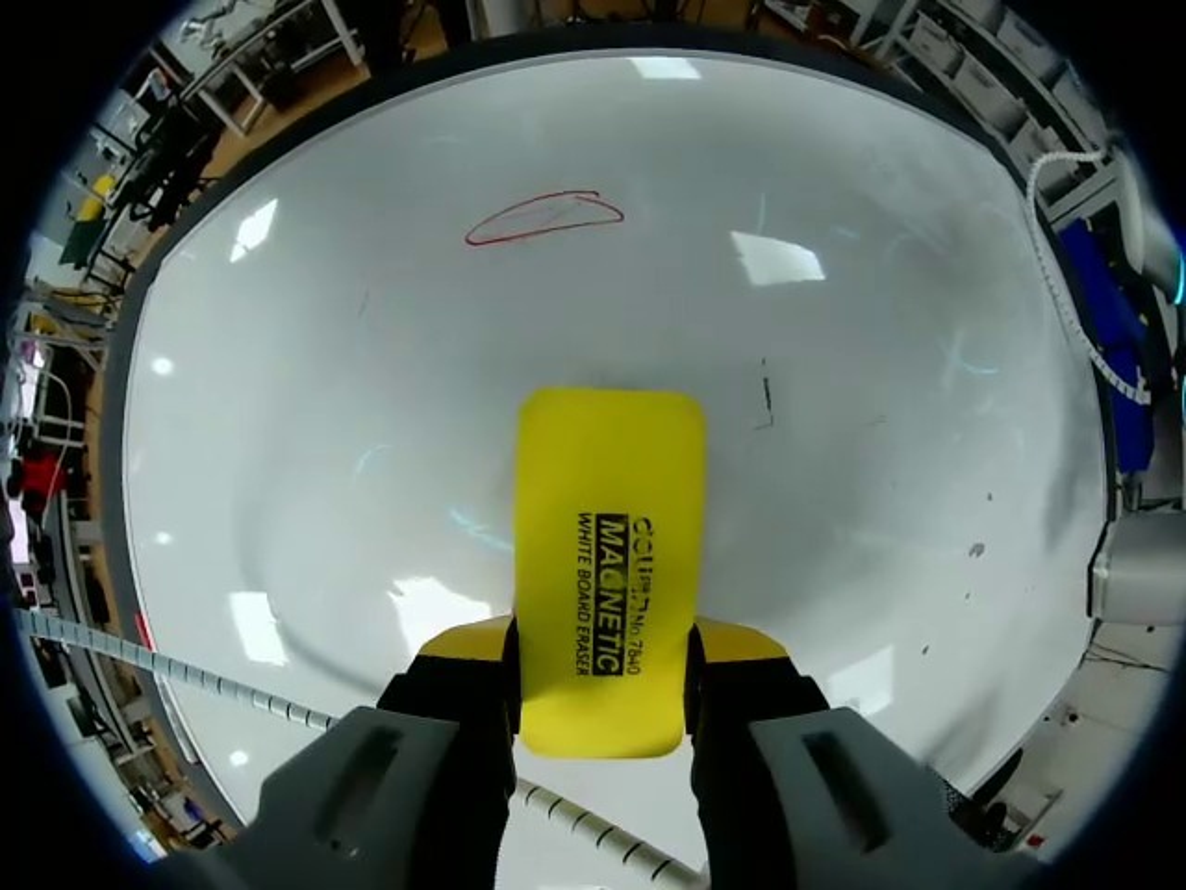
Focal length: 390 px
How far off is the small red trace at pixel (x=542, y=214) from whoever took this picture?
Around 13.4 cm.

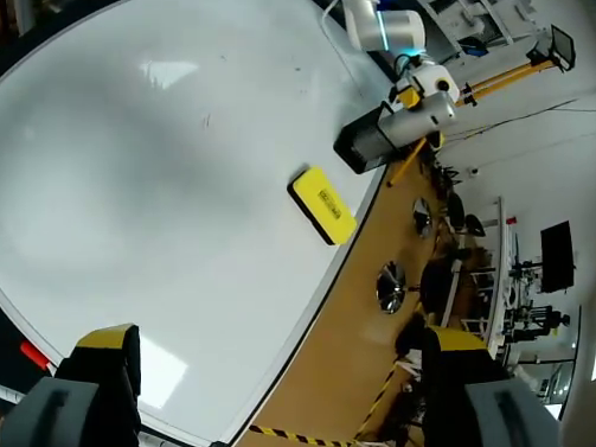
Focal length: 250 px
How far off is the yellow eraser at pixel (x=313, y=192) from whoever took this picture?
Around 32.7 cm.

